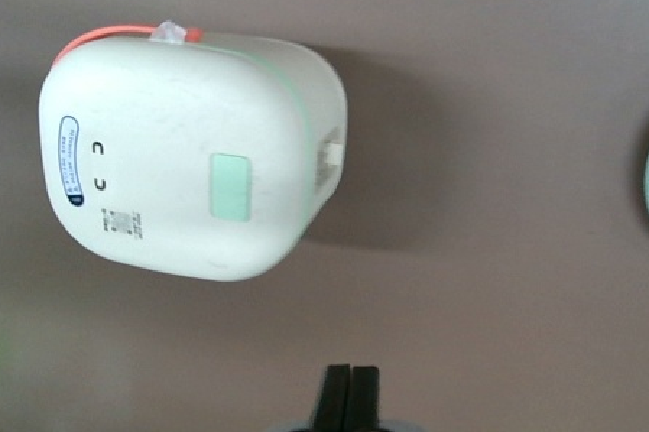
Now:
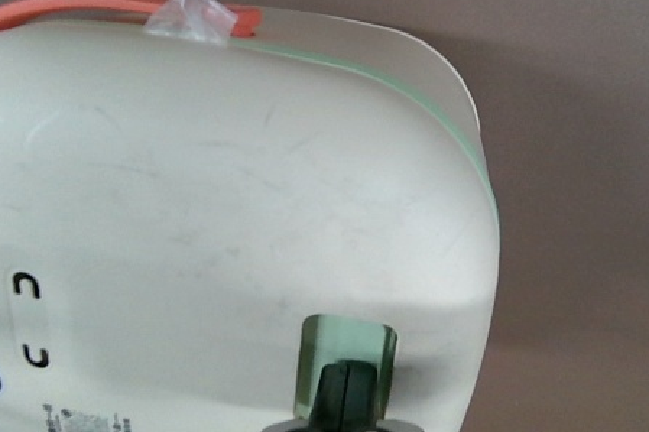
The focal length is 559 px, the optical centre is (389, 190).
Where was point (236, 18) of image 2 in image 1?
[185, 32]
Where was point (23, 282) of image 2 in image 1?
[96, 146]
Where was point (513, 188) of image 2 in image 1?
[380, 140]
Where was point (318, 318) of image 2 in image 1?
[216, 154]
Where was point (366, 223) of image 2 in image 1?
[232, 110]
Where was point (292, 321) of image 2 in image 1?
[205, 155]
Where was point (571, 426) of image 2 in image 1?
[438, 308]
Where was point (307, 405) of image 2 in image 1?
[215, 198]
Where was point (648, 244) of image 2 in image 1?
[466, 174]
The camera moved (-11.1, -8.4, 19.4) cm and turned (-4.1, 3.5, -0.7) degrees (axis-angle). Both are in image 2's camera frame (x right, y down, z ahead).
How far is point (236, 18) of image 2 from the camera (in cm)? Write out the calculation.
In image 1: (185, 32)
Lens distortion: small
Corrected for the turn = (185, 32) rotated by (4.1, -3.5, 0.7) degrees = (142, -20)
Shift in x = 142 - 236 = -94 px
Pixels from centre = 142 - 389 = -247 px
Depth = (focal length · move right - pixels from centre · move ahead) / shift = (559 · (-11.1) - (-247) · 19.4) / (-94) = (-6204.9 - (-4791.8)) / (-94) = -1413.1 / (-94) = 15.0 cm
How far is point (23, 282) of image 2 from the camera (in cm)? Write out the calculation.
In image 1: (96, 146)
Lens distortion: small
Corrected for the turn = (96, 146) rotated by (4.1, -3.5, 0.7) degrees = (49, 99)
Shift in y = 99 - 282 = -183 px
Pixels from centre = 99 - 190 = -91 px
Depth = (focal length · move down - pixels from centre · move ahead) / shift = (559 · (-8.4) - (-91) · 19.4) / (-183) = (-4695.6 - (-1765.4)) / (-183) = -2930.2 / (-183) = 16.0 cm
